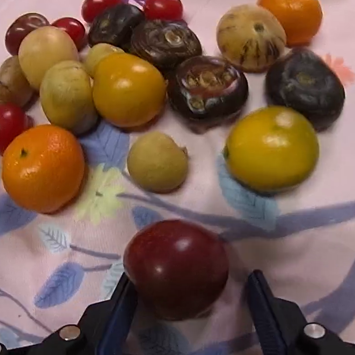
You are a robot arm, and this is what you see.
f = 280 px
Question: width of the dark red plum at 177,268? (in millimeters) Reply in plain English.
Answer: Width-wise, the dark red plum at 177,268 comes in at 38 mm.

